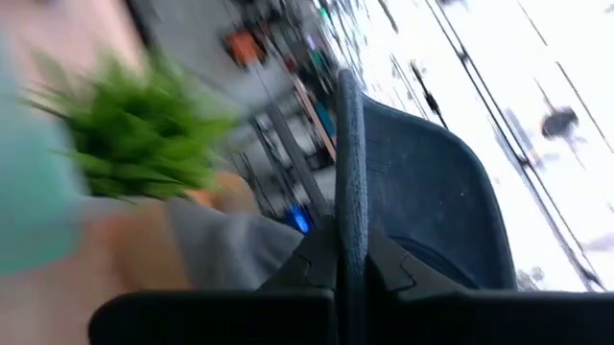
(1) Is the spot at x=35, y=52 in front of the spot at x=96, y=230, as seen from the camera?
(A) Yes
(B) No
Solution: B
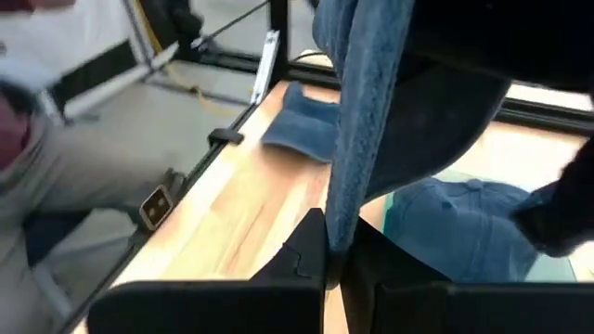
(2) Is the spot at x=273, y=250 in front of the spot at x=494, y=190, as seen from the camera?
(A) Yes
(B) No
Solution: B
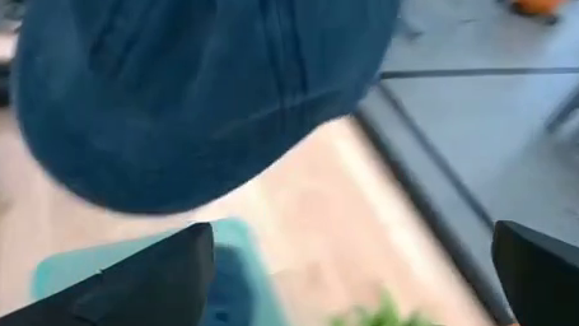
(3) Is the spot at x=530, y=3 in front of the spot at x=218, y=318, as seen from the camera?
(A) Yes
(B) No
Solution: B
